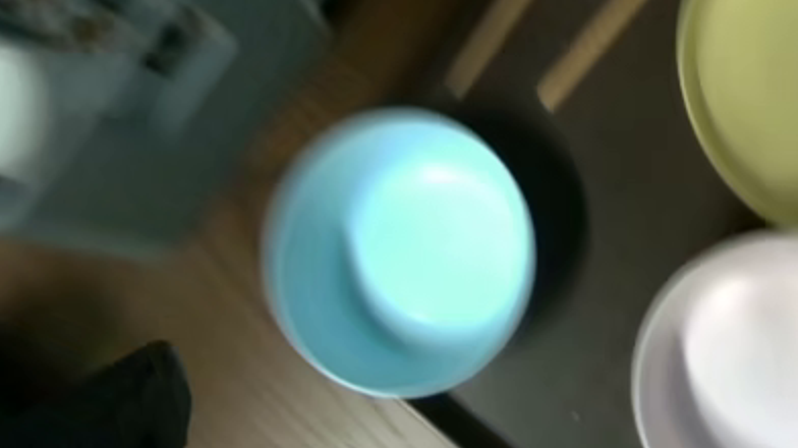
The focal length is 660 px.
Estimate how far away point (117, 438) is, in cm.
8.2
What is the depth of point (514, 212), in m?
0.300
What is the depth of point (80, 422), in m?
0.076
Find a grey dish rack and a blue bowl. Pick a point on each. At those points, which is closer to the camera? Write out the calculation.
Grey dish rack: pixel (176, 35), depth ≈ 29.2 cm
Blue bowl: pixel (397, 222), depth ≈ 33.1 cm
Comparison: 29.2 < 33.1
Closer to the camera: grey dish rack
